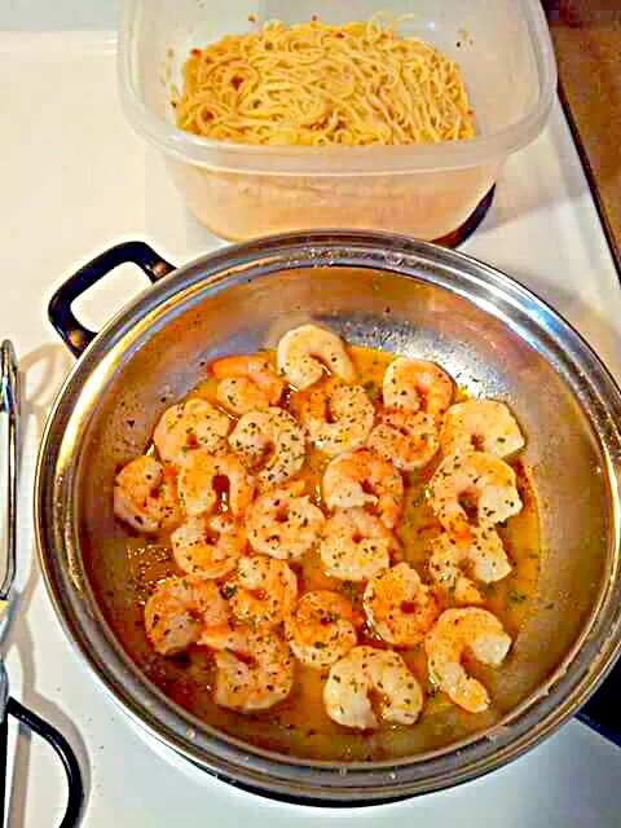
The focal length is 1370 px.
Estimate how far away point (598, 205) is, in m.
0.880
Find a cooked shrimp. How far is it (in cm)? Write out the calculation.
Pixel: (454, 647)
Edges: (457, 704), (471, 607)
Span in the image = √((471 - 457)² + (704 - 607)²) = 98 px
Physical span ≈ 5.1 cm
Depth = focal length × physical span / span in the image = 1370 × 5.1 / 98 = 71.3 cm
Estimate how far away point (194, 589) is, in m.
0.726
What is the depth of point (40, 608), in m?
0.730
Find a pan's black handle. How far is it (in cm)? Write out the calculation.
Pixel: (92, 278)
Edges: (54, 326), (148, 245)
Span in the image = √((148 - 54)² + (326 - 245)²) = 124 px
Physical span ≈ 6.9 cm
Depth = focal length × physical span / span in the image = 1370 × 6.9 / 124 = 76.2 cm
